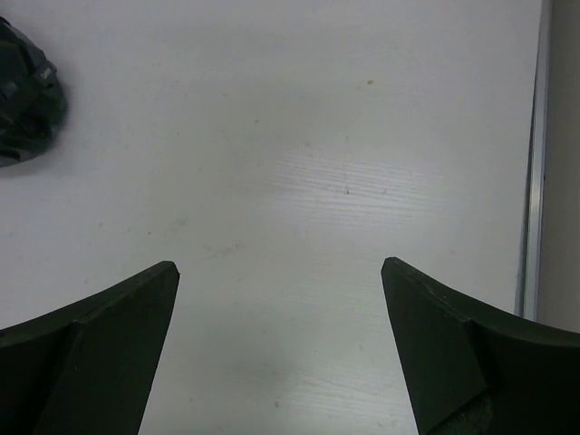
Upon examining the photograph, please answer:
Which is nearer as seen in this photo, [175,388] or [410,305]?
[410,305]

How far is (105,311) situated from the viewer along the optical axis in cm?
9.2

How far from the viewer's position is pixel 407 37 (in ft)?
1.264

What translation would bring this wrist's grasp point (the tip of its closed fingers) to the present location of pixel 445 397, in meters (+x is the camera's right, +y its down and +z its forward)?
(0.044, 0.026, -0.060)

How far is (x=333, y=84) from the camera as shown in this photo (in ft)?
1.266

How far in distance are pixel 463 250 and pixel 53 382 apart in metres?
0.368

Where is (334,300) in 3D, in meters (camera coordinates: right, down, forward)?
(0.044, 0.083, 0.369)

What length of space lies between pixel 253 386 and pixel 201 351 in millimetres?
65

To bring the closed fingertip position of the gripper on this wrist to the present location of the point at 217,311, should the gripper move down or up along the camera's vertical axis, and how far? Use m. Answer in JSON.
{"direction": "down", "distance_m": 0.076}

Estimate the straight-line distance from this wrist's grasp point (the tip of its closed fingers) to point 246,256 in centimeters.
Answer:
23.4

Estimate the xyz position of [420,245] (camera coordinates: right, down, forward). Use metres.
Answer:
(0.132, 0.026, 0.368)

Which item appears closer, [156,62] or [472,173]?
[472,173]

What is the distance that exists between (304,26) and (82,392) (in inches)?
15.98

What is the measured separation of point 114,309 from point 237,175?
29.8cm

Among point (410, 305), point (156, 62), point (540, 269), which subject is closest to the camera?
point (410, 305)

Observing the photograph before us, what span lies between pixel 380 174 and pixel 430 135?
0.223ft

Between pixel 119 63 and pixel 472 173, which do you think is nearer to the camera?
pixel 472 173

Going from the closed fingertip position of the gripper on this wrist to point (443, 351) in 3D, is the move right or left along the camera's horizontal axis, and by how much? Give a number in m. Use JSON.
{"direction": "right", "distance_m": 0.044}

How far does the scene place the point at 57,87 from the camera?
37.7 centimetres

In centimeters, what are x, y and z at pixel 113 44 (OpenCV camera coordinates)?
(-20.4, -20.0, 40.5)

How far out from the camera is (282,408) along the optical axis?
364 millimetres

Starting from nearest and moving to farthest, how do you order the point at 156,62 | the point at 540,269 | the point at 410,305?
the point at 410,305
the point at 540,269
the point at 156,62

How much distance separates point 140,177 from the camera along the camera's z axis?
15.41 inches

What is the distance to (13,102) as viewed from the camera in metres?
0.338

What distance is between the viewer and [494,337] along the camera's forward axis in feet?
0.225

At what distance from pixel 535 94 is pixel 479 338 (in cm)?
40.9

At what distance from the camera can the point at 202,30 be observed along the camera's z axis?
39.9 centimetres
